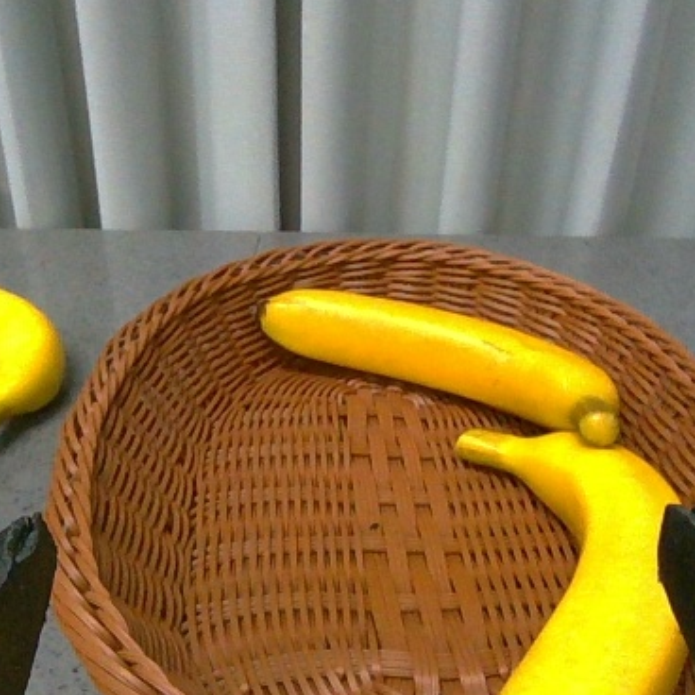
Q1. Relative to the yellow banana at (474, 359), is the camera's pointing error a rightward one?
A1. no

Q2. When adding a border on one side to centre the yellow banana, which side gets the border, right or left?
A2. right

